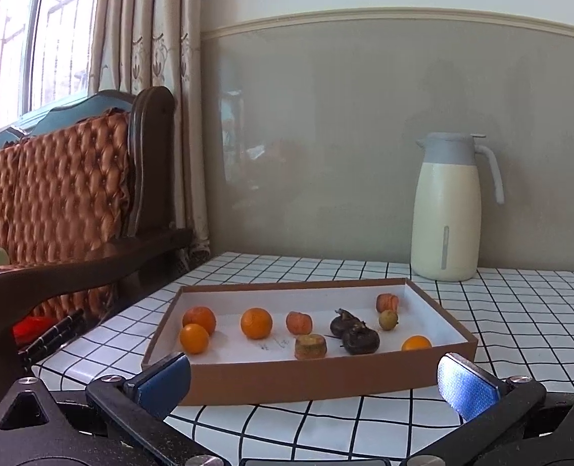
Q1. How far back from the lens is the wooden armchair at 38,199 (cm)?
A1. 84.4 cm

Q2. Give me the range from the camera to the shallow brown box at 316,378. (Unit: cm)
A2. 32.7 cm

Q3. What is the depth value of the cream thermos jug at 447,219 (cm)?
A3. 62.7 cm

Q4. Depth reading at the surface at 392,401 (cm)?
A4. 32.2 cm

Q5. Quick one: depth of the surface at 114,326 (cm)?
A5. 49.0 cm

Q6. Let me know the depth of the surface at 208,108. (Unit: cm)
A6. 88.7 cm

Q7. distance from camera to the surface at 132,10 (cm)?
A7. 81.8 cm

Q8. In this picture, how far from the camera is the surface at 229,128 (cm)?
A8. 88.1 cm

